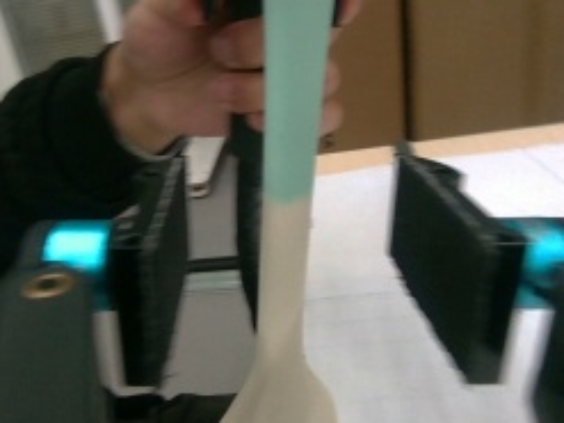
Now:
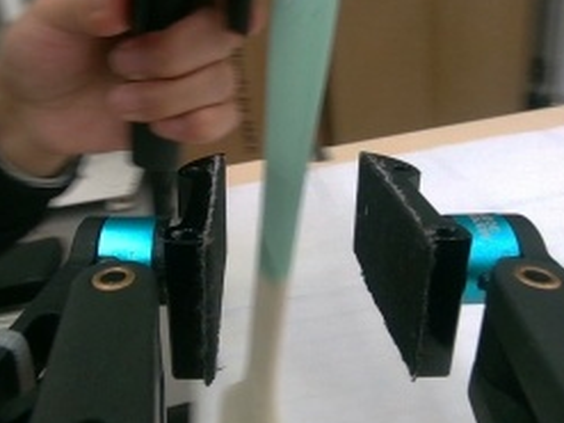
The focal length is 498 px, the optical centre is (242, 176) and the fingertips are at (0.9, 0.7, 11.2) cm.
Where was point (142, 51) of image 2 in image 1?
[234, 40]
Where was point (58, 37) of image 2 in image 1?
[161, 24]
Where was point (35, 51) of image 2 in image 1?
[144, 36]
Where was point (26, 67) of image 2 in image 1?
[137, 50]
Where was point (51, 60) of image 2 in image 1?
[156, 45]
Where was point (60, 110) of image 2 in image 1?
[167, 92]
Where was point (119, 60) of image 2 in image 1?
[216, 48]
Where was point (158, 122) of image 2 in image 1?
[252, 114]
